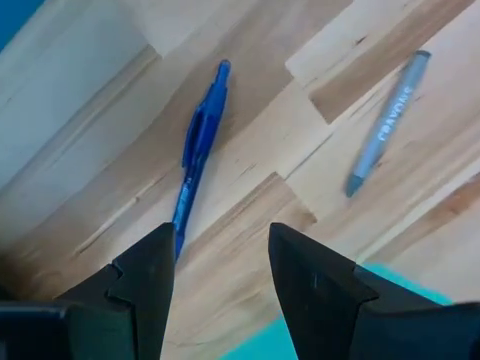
Within the frame, could more equal-width items be lined up side by side to the left of the grey crayon than to its right? Return JSON. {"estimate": "yes"}
Where should a highlight box go to cover the grey crayon, left or right? Return JSON. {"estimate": "right"}
